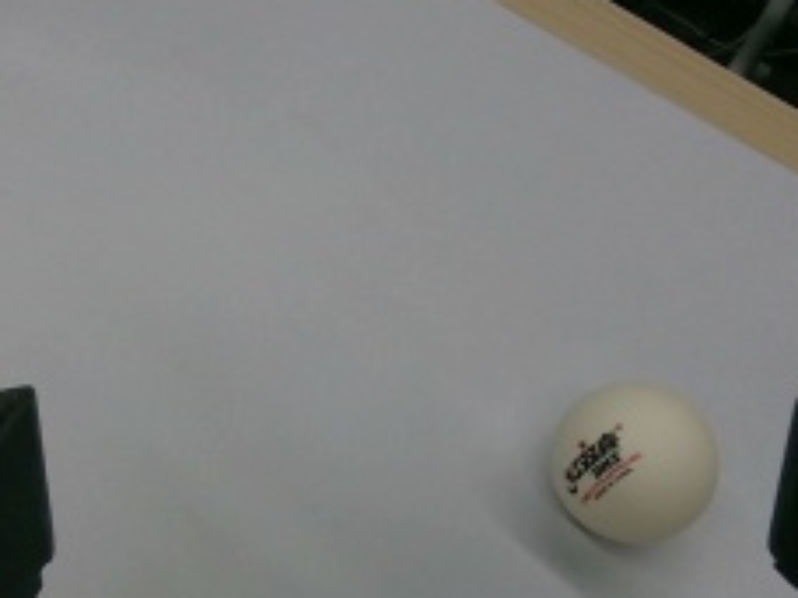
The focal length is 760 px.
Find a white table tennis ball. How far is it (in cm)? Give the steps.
Position in the image: (638, 445)
Edges: (554, 449), (716, 476)
Apparent span = √((716 − 554)² + (476 − 449)²) = 164 px
True span ≈ 3.7 cm
Depth = focal length × true span ÷ apparent span = 760 × 3.7 ÷ 164 = 17.1 cm
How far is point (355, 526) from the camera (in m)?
0.191
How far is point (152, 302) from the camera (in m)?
0.221
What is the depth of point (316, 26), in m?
0.315
